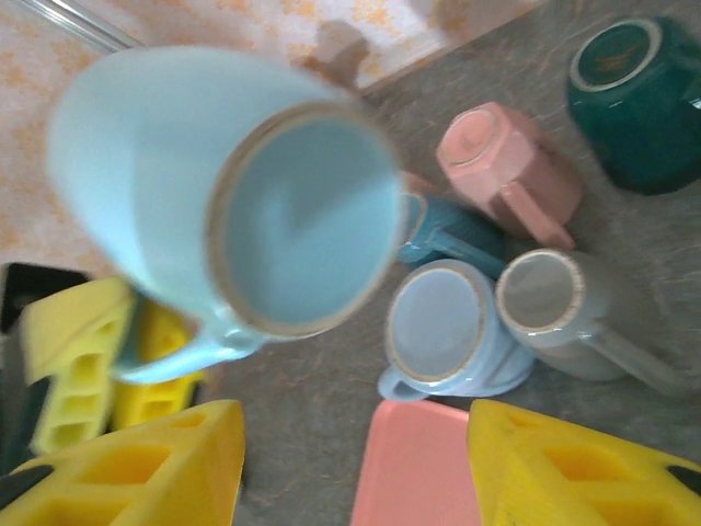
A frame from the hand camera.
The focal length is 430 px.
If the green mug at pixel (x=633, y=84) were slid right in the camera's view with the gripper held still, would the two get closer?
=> no
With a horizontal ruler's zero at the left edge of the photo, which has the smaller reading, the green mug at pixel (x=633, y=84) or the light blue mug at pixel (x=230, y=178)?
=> the light blue mug
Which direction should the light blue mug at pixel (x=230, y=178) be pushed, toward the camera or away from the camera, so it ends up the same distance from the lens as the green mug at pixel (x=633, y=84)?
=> away from the camera
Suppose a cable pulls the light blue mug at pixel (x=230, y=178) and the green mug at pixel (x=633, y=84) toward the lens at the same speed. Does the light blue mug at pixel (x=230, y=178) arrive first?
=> yes
